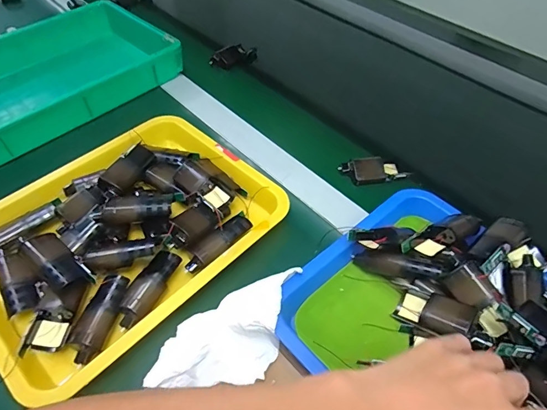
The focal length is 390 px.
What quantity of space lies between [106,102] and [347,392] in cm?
56.3

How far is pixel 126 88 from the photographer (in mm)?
630

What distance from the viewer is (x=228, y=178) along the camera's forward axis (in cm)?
51.6

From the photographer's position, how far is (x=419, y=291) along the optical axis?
0.392 metres

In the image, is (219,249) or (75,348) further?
(219,249)

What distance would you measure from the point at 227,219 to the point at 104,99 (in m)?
0.312

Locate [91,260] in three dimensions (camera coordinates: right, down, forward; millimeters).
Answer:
(-193, 59, 410)

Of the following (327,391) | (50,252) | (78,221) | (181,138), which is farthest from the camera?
(181,138)

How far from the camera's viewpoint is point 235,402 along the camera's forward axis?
256 millimetres

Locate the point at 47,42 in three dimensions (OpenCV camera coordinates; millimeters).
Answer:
(-417, -300, 715)

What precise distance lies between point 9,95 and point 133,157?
0.343 m

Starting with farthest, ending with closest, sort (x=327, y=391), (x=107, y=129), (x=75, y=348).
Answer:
(x=107, y=129) > (x=75, y=348) > (x=327, y=391)

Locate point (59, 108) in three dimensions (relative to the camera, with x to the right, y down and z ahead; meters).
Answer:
(-0.309, -0.140, 0.560)

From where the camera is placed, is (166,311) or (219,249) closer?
(166,311)

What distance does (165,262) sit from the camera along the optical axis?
1.394 ft

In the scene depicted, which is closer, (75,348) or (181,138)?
(75,348)

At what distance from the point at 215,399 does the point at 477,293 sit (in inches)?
10.19

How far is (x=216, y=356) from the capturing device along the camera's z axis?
0.367m

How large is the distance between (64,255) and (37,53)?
51.1 cm

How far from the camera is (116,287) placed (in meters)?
0.401

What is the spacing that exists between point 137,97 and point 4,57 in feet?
0.837

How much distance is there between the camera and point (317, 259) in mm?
407

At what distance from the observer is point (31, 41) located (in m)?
0.694
